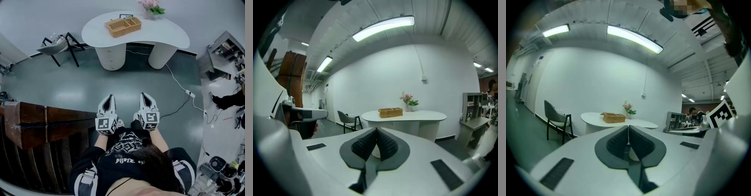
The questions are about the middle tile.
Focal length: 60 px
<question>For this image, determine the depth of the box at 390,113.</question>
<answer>Depth: 0.74 m.</answer>
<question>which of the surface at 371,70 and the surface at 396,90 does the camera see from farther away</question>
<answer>Looks like the surface at 371,70.</answer>
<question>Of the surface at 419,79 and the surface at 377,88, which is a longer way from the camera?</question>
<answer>The surface at 377,88 is the farther one.</answer>
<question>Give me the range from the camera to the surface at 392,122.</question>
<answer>The camera is 0.69 m from the surface at 392,122.</answer>
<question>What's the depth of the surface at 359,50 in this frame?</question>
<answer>Estimated at 1.65 m.</answer>
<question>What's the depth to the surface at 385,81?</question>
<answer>Maybe 1.27 m.</answer>
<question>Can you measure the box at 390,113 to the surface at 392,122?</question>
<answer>It comes to 0.13 m.</answer>
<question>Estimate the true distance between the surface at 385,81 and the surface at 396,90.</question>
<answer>Just about 0.32 m.</answer>
